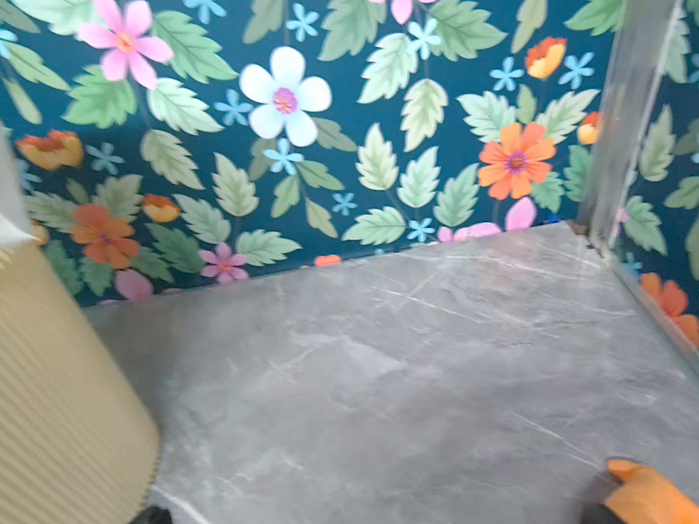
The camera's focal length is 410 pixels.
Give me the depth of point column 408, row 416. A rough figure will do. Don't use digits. Thirty-four centimetres.
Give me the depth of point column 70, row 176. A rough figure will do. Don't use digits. Forty-seven centimetres.
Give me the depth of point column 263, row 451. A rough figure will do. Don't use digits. Thirty-four centimetres.
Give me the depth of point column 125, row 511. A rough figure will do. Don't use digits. Thirty centimetres.
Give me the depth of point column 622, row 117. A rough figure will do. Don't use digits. Forty-three centimetres.
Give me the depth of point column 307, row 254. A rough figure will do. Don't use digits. Fifty-three centimetres.
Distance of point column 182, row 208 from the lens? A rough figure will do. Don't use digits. Forty-nine centimetres.
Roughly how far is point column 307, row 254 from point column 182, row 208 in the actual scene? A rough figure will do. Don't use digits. Sixteen centimetres.
